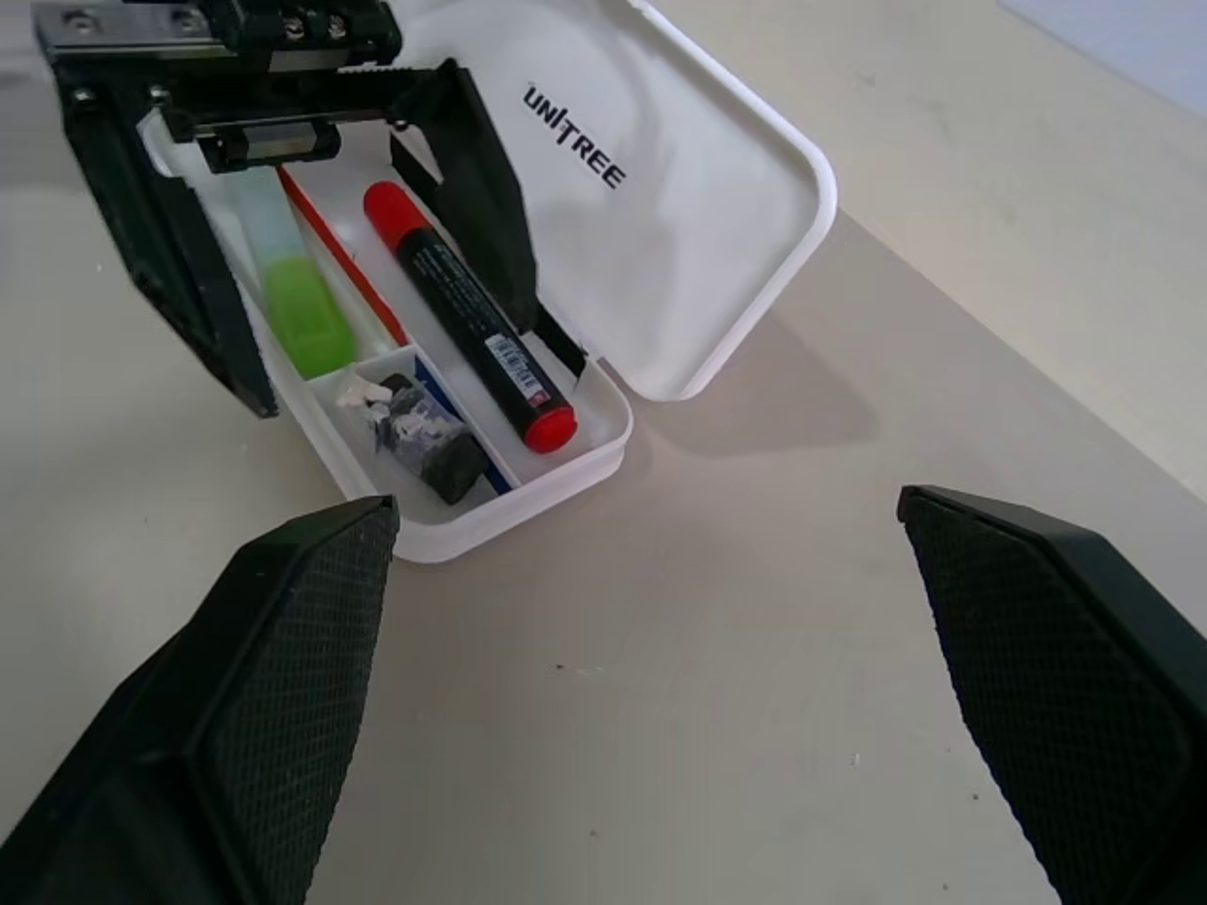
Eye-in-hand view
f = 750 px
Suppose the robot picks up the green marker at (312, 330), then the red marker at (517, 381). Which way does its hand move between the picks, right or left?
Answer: Right.
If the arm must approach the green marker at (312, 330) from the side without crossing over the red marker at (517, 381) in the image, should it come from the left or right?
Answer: Left.
